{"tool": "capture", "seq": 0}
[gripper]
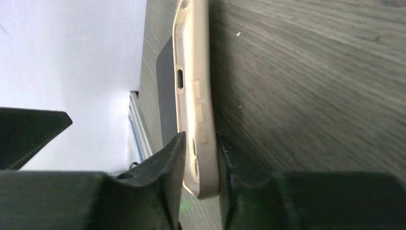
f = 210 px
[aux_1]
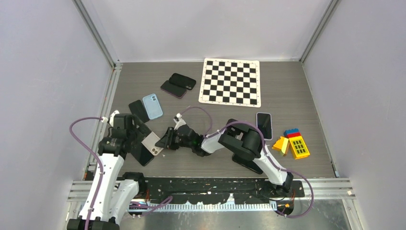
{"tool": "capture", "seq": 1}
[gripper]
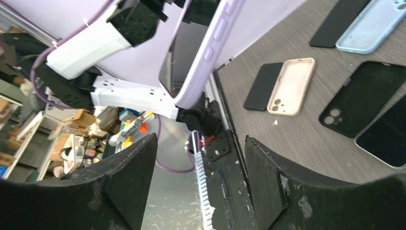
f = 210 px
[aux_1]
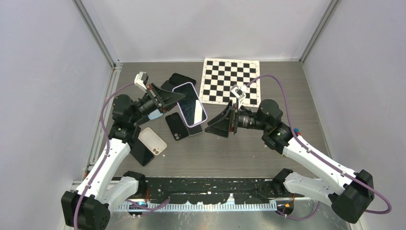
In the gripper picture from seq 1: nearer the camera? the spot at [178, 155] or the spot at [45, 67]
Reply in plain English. The spot at [45, 67] is in front.
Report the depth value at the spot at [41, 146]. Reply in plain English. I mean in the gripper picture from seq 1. It's 348.6 cm away.
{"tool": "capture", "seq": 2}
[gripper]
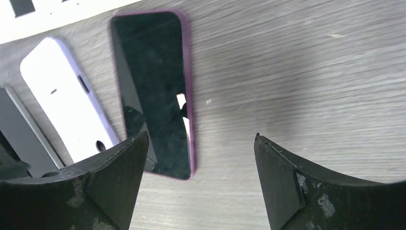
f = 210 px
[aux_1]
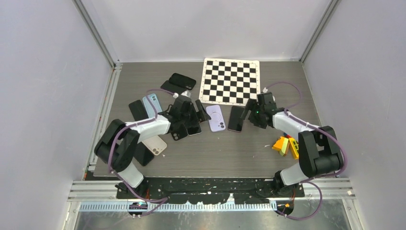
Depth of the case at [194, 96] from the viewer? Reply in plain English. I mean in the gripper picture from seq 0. The camera is 12.6 cm from the case at [194, 96].
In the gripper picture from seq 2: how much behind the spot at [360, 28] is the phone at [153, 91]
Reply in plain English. 6.1 cm, approximately.
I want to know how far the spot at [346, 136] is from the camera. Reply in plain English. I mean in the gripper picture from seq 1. Close to 35.8 cm.
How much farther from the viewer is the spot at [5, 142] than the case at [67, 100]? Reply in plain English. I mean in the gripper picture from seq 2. The spot at [5, 142] is 10.4 cm farther back.
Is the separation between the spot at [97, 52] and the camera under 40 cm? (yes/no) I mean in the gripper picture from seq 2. yes
